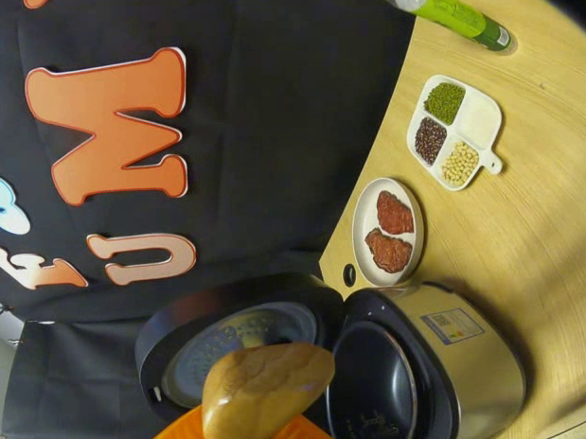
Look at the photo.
Operator: Less than 44 cm from the camera: is that where the open cooker at pixel (431, 378) is?
Robot: yes
Operator: Range to the spoon at pixel (265, 397)? Reply in plain English.
Robot: That's 7.5 cm.
Operator: What is the depth value of the point at (164, 350)? Reply in plain English.
Robot: 22.4 cm or so.
Operator: depth of the point at (20, 180)
Reply in plain English.
Robot: About 49.9 cm.
Operator: Depth comparison between the point at (278, 124) and the point at (148, 360): which is farther? Reply in plain English.
Robot: My answer is the point at (278, 124).
Operator: Tell me how much more distant the point at (16, 311) is than the point at (46, 191). Reply in plain English.
Robot: The point at (16, 311) sits 31.6 cm further back.
